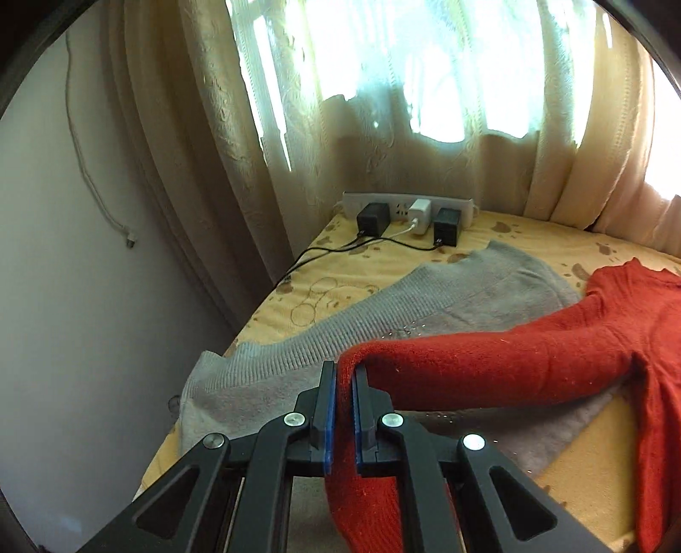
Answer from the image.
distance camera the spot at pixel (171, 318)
Depth: 0.764 m.
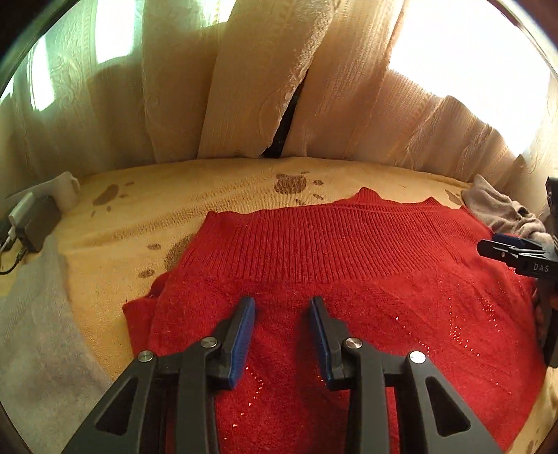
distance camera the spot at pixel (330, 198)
Depth: 0.220 m.
